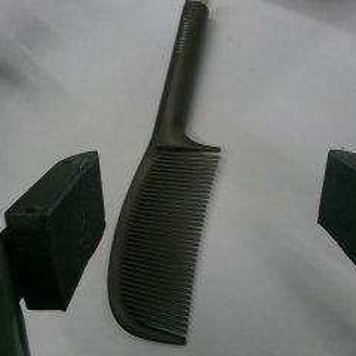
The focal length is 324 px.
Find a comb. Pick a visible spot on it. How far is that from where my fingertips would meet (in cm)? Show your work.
Where the fingertips would meet: at (214, 196), depth: about 11.2 cm
Comb: at (162, 223), depth: about 17.9 cm
Ahead = object depth - fingertip depth = 17.9 - 11.2 = 6.7 cm
Right of the fingertips: about -2.4 cm
Down from the fingertips: about 1.9 cm
Straight-line distance = sqrt(ahead^2 + right^2 + down^2) = sqrt(6.7^2 + (-2.4)^2 + 1.9^2) = 7.4 cm
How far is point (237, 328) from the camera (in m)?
0.151
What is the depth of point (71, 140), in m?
0.238
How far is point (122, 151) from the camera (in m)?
0.216
